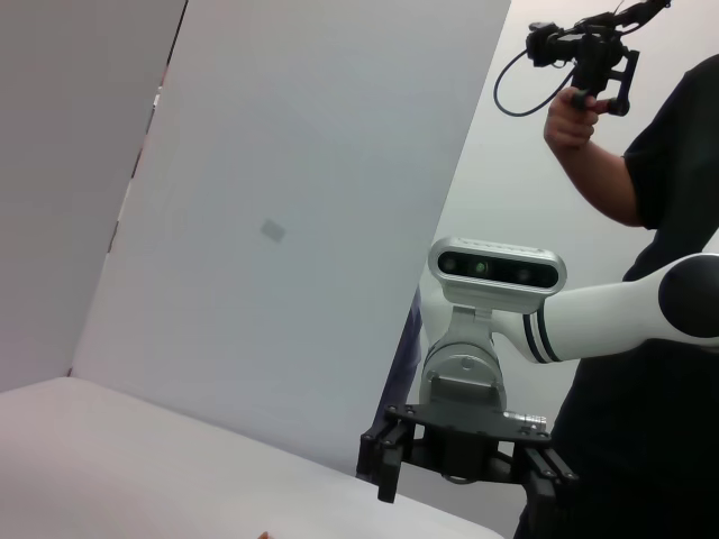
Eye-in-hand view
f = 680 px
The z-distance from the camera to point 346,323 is 89 centimetres.
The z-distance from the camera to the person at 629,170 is 96 centimetres.
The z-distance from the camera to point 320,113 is 89 centimetres.
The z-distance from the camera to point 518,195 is 186 centimetres.
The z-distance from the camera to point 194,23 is 91 centimetres.
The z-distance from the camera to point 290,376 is 90 centimetres.
